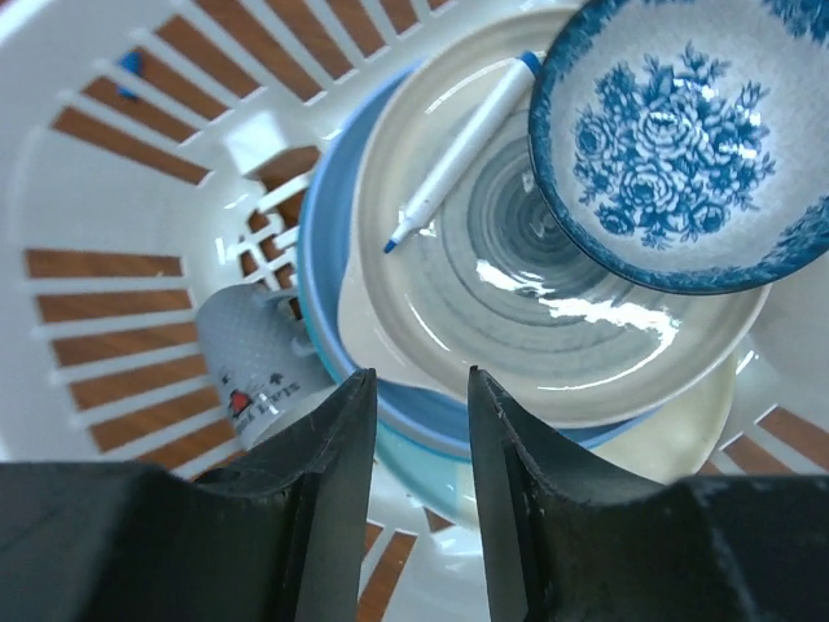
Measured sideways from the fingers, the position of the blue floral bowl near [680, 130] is 11.1 centimeters to the right.
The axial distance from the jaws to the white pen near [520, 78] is 15.4 centimeters.
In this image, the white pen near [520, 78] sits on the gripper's right.
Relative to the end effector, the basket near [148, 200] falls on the left.
